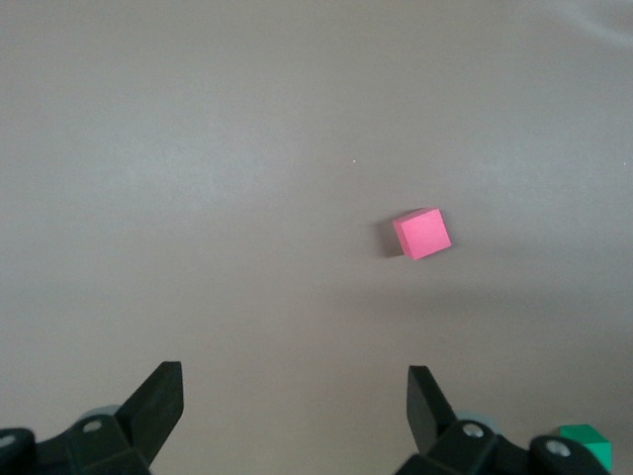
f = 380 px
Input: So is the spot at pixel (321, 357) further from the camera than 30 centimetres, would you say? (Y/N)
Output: Y
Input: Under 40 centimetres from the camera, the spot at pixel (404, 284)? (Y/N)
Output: N
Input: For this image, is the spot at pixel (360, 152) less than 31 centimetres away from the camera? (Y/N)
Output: N
